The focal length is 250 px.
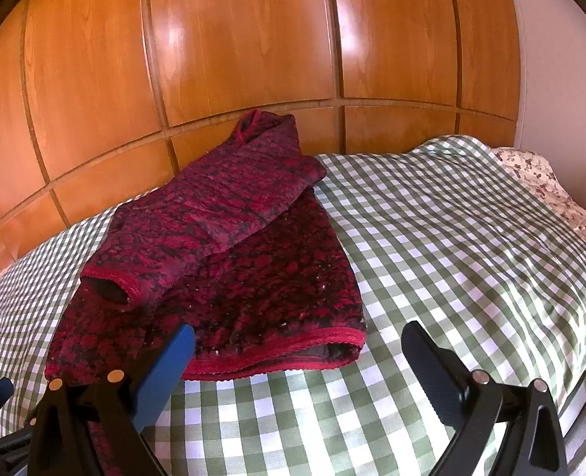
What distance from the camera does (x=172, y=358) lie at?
0.082 meters

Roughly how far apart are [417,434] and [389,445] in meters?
0.022

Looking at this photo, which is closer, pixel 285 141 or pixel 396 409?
pixel 396 409

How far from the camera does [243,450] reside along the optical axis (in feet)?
0.417

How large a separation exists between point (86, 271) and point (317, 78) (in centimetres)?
52.4

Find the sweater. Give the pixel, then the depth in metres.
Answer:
(224, 275), 0.241 metres

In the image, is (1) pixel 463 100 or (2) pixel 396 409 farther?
(1) pixel 463 100

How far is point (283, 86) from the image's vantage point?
17.84 inches

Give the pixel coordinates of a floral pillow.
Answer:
(558, 194)

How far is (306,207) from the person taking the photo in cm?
32.7

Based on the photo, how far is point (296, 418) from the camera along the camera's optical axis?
14.6 cm

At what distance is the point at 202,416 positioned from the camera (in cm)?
14.8

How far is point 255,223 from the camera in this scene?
29.4 cm

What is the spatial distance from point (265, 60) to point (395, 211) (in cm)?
38.4

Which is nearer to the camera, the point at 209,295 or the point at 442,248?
the point at 209,295

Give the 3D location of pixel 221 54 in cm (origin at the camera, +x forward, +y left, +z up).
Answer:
(38.4, 13.9, 36.6)

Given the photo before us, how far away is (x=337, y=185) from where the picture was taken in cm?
42.7

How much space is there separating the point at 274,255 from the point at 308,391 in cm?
13.7

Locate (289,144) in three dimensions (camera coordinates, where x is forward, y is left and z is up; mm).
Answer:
(469, 7, 184)
